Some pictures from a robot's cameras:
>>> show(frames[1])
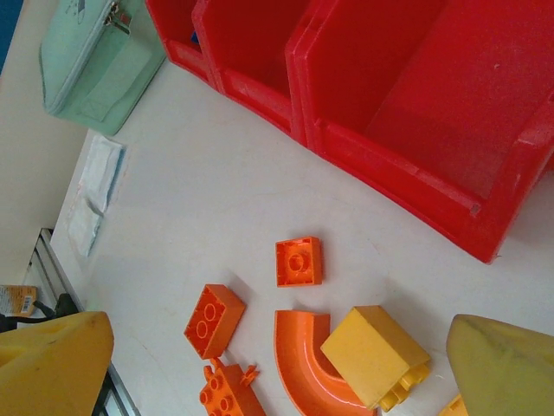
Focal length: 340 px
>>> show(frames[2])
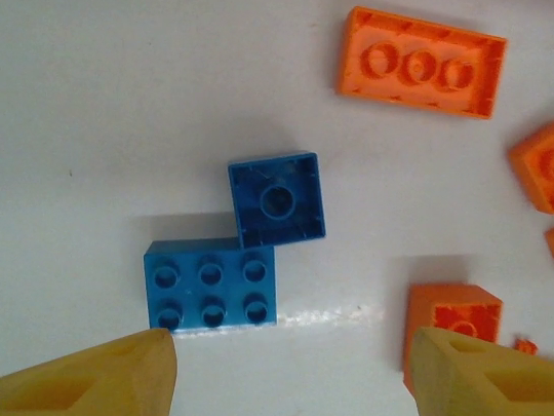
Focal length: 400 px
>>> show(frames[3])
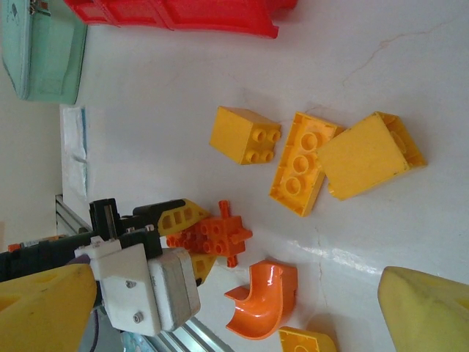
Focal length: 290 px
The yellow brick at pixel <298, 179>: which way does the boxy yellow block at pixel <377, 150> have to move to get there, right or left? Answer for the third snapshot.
Left
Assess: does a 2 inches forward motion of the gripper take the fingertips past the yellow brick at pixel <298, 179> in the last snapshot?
No
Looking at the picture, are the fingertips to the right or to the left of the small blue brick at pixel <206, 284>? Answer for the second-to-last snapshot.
Right
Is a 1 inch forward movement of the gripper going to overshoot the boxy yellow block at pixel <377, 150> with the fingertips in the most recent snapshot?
No
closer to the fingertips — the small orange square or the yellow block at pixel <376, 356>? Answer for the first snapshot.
The yellow block
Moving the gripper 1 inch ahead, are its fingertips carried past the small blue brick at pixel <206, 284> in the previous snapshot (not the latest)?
No
